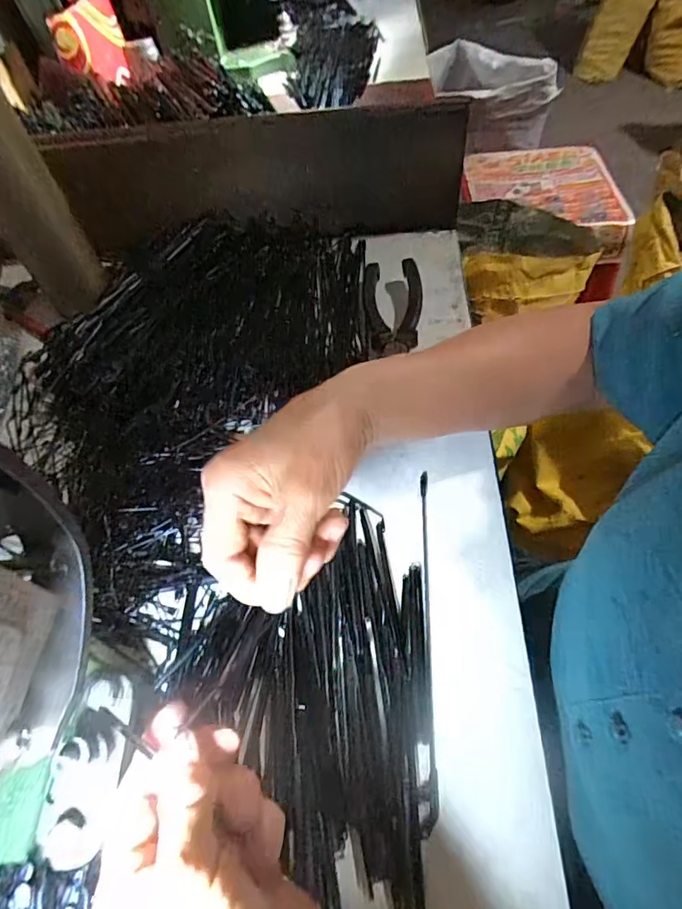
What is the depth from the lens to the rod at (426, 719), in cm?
30.3
